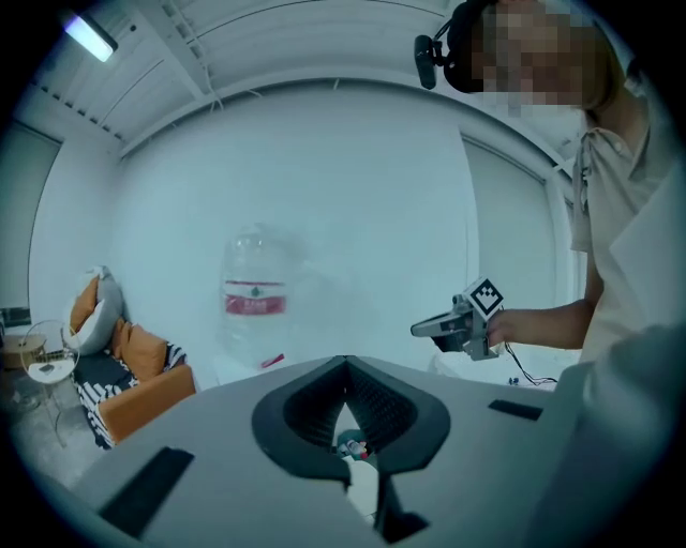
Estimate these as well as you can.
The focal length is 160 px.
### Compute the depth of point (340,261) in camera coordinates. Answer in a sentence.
I'd say 83.3 centimetres.

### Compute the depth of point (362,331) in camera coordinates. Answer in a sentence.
I'd say 81.8 centimetres.

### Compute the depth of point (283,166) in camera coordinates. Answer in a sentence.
I'd say 85.9 centimetres.

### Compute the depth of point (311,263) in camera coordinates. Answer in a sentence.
I'd say 83.1 centimetres.

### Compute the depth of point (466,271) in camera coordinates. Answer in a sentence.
I'd say 83.5 centimetres.

